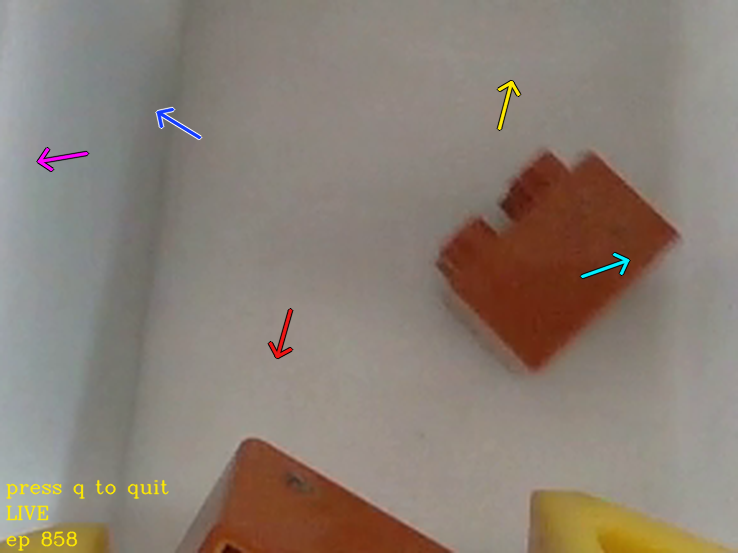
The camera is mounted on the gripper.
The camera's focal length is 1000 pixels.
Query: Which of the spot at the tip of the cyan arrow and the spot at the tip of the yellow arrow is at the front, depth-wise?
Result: The spot at the tip of the cyan arrow.
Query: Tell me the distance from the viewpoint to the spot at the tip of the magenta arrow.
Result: Approximately 5.1 inches.
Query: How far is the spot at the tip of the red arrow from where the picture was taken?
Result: Approximately 7.5 inches.
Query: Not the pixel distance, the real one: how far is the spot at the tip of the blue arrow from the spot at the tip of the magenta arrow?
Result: Approximately 2.2 inches.
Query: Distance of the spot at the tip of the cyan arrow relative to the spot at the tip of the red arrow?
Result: Approximately 2.7 inches.
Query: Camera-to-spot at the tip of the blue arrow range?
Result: Approximately 7.2 inches.
